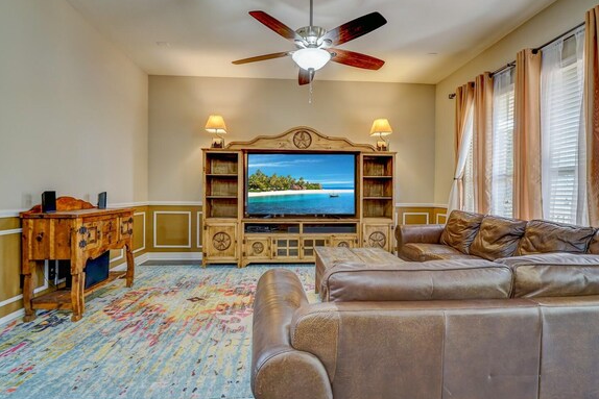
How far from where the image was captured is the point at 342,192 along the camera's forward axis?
15.8 feet

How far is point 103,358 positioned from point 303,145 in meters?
3.56

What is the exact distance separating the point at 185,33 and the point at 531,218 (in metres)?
4.24

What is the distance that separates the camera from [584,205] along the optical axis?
8.38ft

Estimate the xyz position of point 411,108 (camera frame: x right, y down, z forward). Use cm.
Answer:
(193, -156, 528)

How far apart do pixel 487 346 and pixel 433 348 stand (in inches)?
7.6

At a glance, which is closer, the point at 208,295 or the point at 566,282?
the point at 566,282

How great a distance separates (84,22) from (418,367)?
4.35 meters

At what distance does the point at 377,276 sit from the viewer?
43.7 inches

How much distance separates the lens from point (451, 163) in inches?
189

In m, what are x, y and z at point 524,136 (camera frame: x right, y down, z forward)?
(2.26, -0.63, 3.09)

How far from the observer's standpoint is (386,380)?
3.31 feet

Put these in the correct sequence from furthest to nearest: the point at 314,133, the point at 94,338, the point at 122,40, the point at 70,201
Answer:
the point at 314,133, the point at 122,40, the point at 70,201, the point at 94,338

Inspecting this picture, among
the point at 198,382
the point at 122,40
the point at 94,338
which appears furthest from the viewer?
the point at 122,40

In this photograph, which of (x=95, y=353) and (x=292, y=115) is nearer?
(x=95, y=353)

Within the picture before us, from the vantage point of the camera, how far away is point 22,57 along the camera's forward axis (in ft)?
8.46

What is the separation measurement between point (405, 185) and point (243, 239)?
114 inches

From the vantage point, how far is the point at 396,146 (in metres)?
5.29

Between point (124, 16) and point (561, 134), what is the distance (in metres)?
4.50

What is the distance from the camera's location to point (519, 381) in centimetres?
107

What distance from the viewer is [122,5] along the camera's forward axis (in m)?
3.07

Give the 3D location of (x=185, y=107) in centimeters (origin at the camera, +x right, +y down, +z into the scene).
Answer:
(-185, -149, 499)

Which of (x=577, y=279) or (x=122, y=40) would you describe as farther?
(x=122, y=40)
